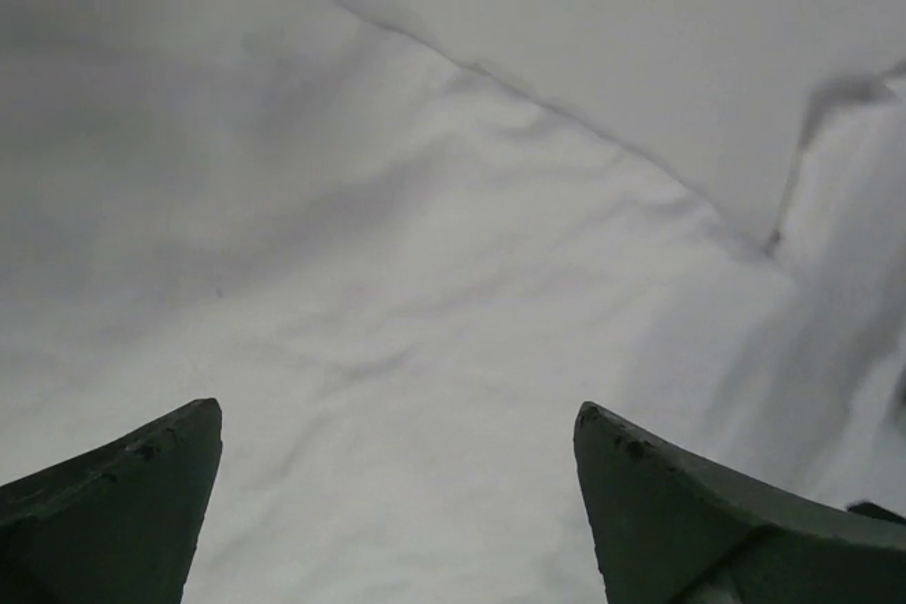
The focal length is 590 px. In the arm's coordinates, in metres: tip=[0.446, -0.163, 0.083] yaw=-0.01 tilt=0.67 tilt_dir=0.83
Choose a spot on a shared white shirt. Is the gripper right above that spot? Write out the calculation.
Shared white shirt: at (364, 345)
Going straight down, the gripper lands at: (294, 318)
Gap right in the picture ~ 0.027 m
Gap up in the picture ~ -0.016 m
Picture right, in the arm's axes = (cos(yaw), sin(yaw)) = (cos(-0.01), sin(-0.01)) = (1.000, -0.010)
Picture up, in the arm's axes = (-sin(yaw), cos(yaw)) = (0.010, 1.000)
Move = gap right * picture right + gap up * picture up = 0.027 * (1.000, -0.010) + (-0.016) * (0.010, 1.000) = (0.027, -0.016) m
New position = tip + move = (0.446, -0.163) + (0.027, -0.016) = (0.473, -0.179) m
Length of the move = sqrt(0.027**2 + (-0.016)**2) = 0.031 m
Lined up (within 0.02 m)? 0.031 >= 0.02, so no
